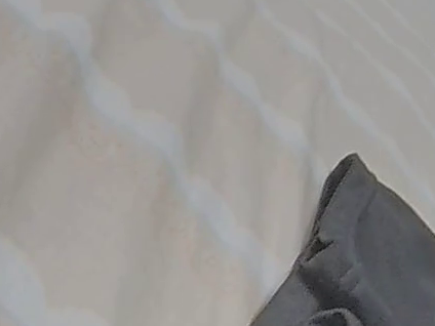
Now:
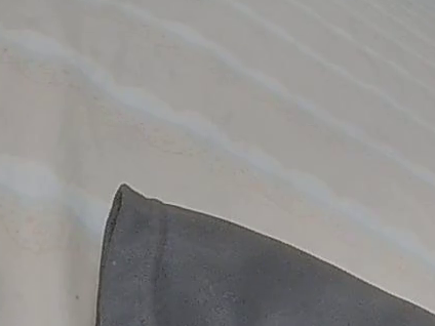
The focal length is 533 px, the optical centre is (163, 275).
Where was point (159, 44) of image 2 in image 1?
[373, 80]
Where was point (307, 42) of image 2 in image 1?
out of view
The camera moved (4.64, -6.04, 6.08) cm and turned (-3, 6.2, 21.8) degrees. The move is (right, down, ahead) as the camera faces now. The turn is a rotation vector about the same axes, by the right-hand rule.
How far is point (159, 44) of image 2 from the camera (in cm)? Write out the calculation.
In image 1: (373, 80)
Lens distortion: too large to triangulate
Depth by eye: about 27.4 cm
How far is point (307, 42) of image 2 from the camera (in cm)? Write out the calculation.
In image 1: out of view, so can't triangulate
Depth by eye: about 36.4 cm
